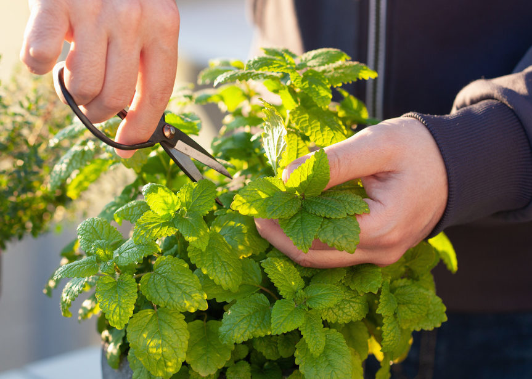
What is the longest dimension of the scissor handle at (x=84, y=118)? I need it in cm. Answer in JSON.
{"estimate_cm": 5.9}
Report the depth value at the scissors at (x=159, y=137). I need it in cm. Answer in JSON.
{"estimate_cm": 39.2}
